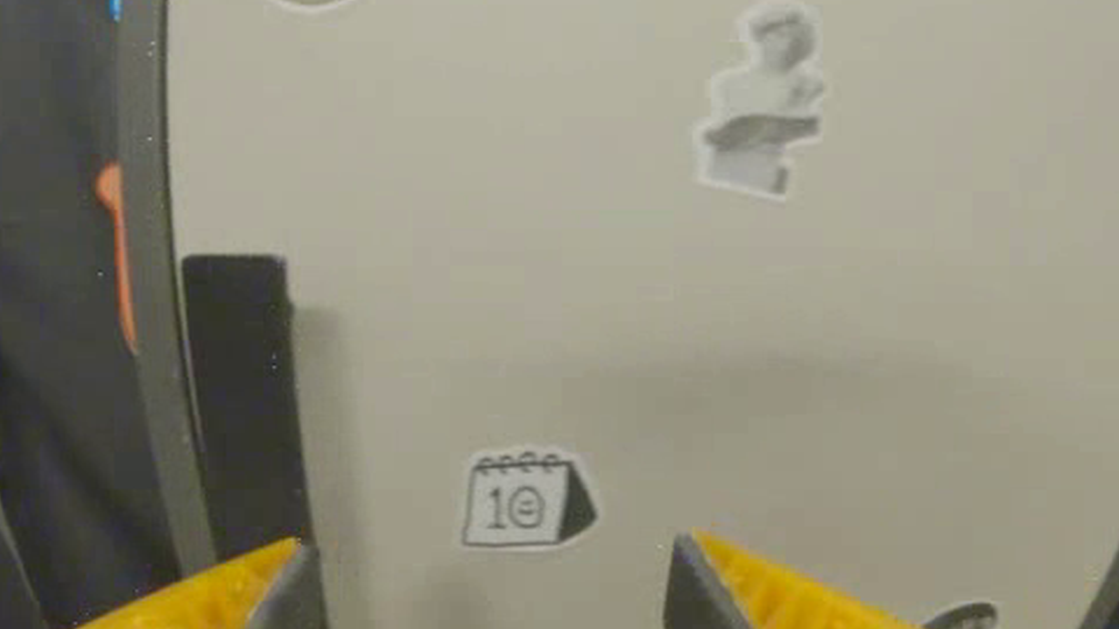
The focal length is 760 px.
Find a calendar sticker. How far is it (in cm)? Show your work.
Location: (525, 497)
Edge pixels: (467, 499), (590, 499)
Apparent size = 590 - 467 = 123 px
True size ≈ 4.0 cm
Distance = focal length · true size / apparent size = 760 · 4.0 / 123 = 24.7 cm
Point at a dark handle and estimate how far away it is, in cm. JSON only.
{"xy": [238, 399], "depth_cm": 22.4}
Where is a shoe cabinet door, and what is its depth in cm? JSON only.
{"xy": [684, 227], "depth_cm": 21.6}
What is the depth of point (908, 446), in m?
0.218
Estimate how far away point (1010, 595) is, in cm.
22.3
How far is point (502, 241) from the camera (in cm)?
22.4
